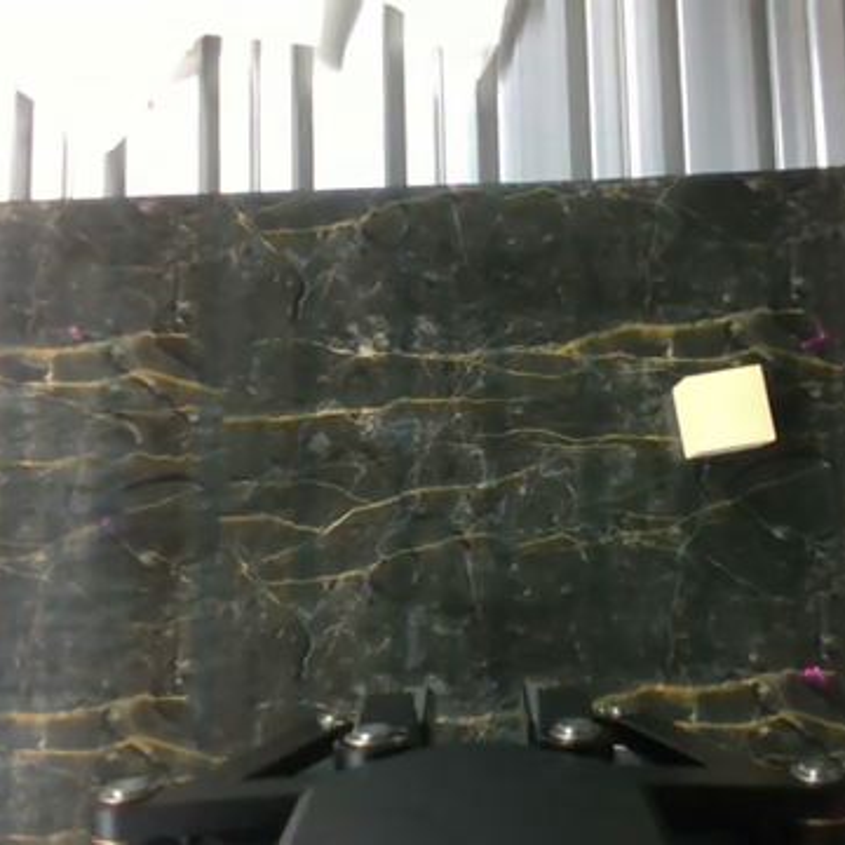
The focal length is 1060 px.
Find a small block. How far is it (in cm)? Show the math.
Pixel: (724, 409)
Edges: (676, 421), (768, 403)
Span in the image = √((768 − 676)² + (421 − 403)²) = 94 px
Actual span ≈ 3.8 cm
Depth = focal length × actual span ÷ span in the image = 1060 × 3.8 ÷ 94 = 42.9 cm
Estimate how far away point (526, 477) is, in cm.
43.6
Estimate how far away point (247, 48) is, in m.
0.46
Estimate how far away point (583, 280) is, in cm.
44.8
